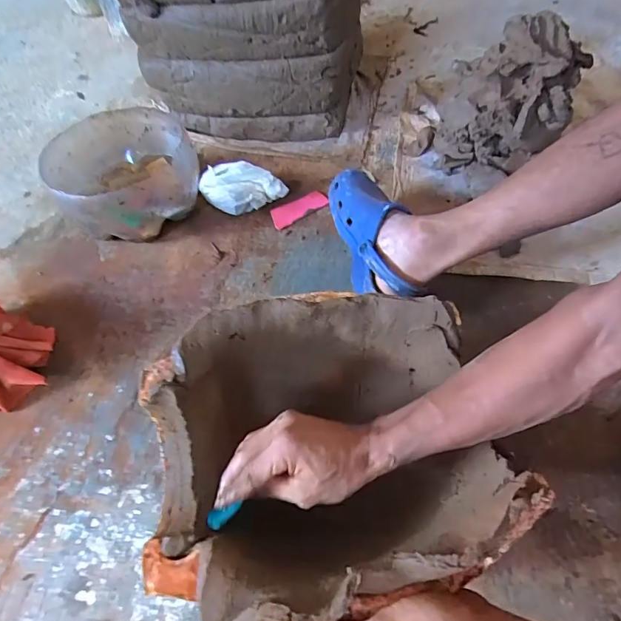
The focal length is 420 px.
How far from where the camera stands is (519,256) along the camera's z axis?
64.7 cm

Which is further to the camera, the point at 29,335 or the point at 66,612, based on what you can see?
the point at 29,335

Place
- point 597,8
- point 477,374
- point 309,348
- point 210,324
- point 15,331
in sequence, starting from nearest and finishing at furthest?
point 477,374 < point 210,324 < point 309,348 < point 15,331 < point 597,8

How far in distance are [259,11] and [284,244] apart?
36.9 cm

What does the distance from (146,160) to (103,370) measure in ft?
1.44

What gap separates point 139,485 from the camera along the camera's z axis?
1.721 ft

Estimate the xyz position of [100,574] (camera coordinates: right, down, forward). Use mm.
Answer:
(-232, 292, 477)

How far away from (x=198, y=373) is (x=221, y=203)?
42.5 cm

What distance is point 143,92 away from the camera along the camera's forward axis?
3.423ft

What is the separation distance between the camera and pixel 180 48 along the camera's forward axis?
29.29 inches

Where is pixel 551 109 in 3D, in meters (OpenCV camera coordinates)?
(0.365, -0.305, 0.620)

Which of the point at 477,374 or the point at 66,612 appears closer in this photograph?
the point at 477,374

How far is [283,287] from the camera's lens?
0.67 meters

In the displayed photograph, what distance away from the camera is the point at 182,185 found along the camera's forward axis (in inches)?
27.31

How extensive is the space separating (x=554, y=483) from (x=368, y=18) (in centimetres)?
123.4

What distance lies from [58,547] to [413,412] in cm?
43.8

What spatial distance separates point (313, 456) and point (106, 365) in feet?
1.29

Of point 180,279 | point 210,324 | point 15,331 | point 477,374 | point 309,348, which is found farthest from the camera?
point 180,279

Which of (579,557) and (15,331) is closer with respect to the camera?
(579,557)

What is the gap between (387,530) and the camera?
39.7 cm

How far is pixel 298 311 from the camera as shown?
44.3 centimetres

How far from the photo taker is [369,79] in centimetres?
98.4

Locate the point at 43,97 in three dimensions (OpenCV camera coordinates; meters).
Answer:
(-0.671, -0.536, 1.065)
